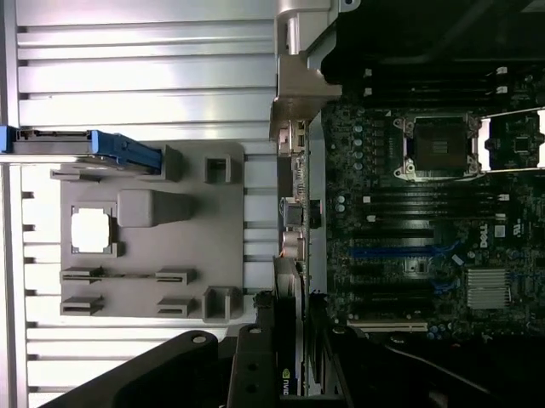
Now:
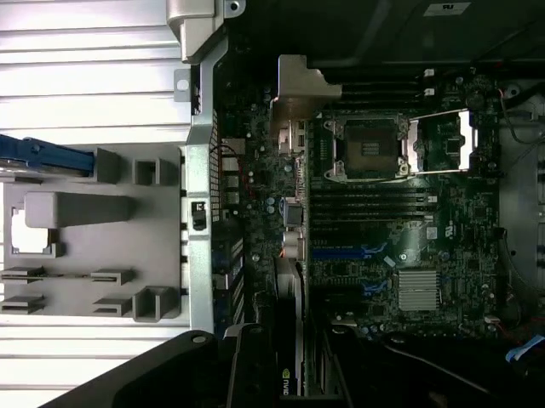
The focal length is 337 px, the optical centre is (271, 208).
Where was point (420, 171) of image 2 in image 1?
[489, 169]
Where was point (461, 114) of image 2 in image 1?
[540, 112]
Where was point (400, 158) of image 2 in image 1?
[469, 156]
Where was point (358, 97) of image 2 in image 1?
[427, 95]
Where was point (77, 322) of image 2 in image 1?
[136, 323]
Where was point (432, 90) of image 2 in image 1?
[505, 88]
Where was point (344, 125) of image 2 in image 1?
[414, 123]
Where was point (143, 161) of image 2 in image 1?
[212, 158]
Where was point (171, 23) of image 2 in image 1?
[281, 16]
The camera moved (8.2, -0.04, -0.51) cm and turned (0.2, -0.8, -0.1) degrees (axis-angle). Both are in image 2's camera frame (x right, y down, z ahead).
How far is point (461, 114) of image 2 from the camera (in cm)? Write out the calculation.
Match in image 1: (540, 112)
Lens distortion: small
Without the rotation = (540, 112) rotated by (-0.2, 0.8, 0.1) degrees = (548, 113)
Parallax in x = 548 - 461 = 87 px
Pixels from centre = 548 - 271 = 277 px
Depth = (focal length * move right - pixels from centre * move ahead) / parallax = (337 * 8.2 - 277 * (-0.51)) / 87 = (2763.4 - (-141.27)) / 87 = 2904.67 / 87 = 33.4 cm
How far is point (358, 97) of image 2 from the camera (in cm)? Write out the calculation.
Match in image 1: (427, 95)
Lens distortion: small
Without the rotation = (427, 95) rotated by (-0.2, 0.8, 0.1) degrees = (433, 96)
Parallax in x = 433 - 358 = 75 px
Pixels from centre = 433 - 271 = 162 px
Depth = (focal length * move right - pixels from centre * move ahead) / parallax = (337 * 8.2 - 162 * (-0.51)) / 75 = (2763.4 - (-82.62)) / 75 = 2846.02 / 75 = 37.9 cm
